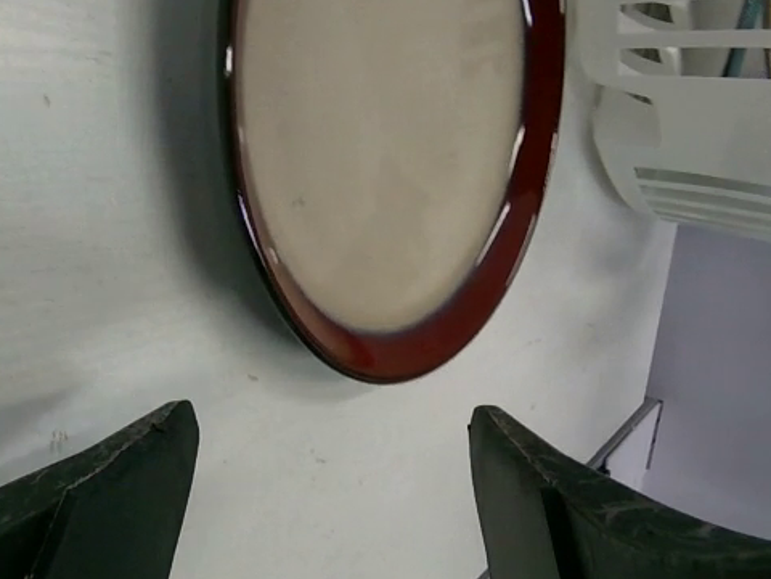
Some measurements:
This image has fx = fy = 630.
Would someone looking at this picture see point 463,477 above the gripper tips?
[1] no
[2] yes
[1] no
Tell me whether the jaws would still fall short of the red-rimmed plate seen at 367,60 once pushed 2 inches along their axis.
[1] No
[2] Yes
[2] Yes
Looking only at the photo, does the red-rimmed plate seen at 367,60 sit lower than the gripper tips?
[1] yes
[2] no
[2] no
